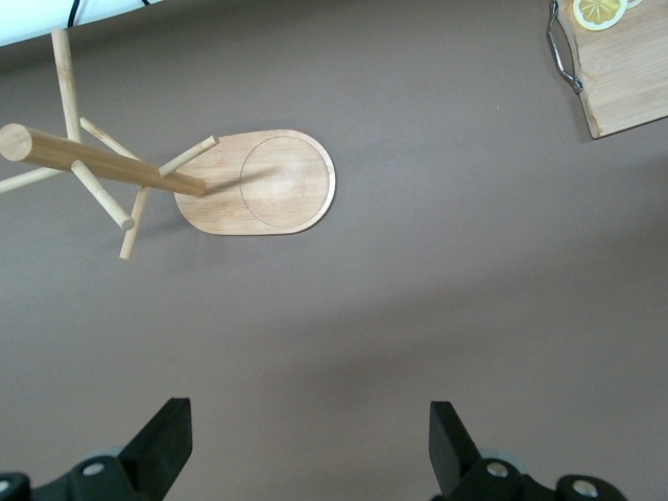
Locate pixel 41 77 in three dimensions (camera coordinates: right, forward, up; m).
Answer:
(-0.405, 0.549, 0.243)

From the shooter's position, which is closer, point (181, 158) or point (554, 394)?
point (181, 158)

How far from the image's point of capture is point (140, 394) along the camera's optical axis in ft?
1.873

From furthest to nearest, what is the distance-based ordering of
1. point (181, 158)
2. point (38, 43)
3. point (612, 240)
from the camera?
1. point (38, 43)
2. point (612, 240)
3. point (181, 158)

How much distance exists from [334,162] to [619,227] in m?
0.369

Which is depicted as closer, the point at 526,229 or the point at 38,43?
the point at 526,229

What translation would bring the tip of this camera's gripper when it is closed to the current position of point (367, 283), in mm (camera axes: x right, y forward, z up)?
(51, 370, 25)

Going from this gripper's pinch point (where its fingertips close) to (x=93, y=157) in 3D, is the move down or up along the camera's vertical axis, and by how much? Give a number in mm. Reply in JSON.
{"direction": "up", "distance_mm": 139}

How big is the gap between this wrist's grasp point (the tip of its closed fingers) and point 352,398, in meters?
0.405

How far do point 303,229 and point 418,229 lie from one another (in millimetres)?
149

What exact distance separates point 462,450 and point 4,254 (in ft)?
2.258

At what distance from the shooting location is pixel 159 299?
0.559 metres

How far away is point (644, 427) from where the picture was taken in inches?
20.41

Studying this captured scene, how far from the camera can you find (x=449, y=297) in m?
0.527

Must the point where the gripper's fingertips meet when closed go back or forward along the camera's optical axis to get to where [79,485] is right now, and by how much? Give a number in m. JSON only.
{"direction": "back", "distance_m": 0.067}

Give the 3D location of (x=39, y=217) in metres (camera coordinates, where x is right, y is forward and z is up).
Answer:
(-0.420, 0.565, 0.053)

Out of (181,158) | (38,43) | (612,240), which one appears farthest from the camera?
(38,43)

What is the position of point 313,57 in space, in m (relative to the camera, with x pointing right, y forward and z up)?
(-0.031, 0.520, 0.255)

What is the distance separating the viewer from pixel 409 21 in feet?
1.667

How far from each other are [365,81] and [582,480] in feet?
1.651

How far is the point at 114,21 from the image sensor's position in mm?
537

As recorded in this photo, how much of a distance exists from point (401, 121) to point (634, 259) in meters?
0.342

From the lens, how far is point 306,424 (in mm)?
554

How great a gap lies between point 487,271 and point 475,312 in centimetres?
5.5

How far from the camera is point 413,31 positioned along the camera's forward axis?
509 mm

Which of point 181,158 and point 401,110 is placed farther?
point 401,110

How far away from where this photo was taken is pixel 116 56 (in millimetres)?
541
